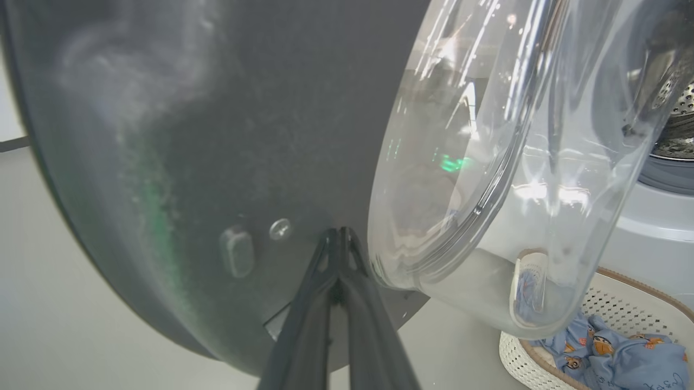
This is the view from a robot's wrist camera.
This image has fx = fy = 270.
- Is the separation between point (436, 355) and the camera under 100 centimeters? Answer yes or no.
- yes
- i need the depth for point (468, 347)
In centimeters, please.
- Point (468, 347) sits about 49.3 centimeters away.
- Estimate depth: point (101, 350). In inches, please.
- The camera is 19.9 inches from point (101, 350).
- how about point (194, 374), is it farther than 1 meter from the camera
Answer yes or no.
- no
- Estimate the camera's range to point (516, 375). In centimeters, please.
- Somewhere near 42.0 centimeters.
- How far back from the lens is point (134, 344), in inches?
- 20.5 inches or so.
